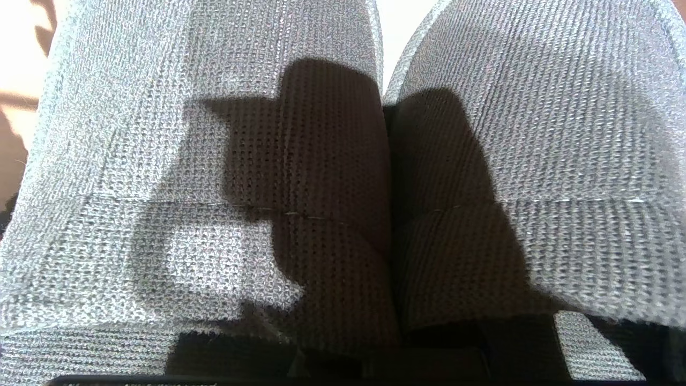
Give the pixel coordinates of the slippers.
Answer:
[161, 134]

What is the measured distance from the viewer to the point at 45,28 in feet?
1.280

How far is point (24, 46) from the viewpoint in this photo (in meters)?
0.397

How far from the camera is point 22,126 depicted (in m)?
0.430

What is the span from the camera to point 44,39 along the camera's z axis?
39.4 centimetres
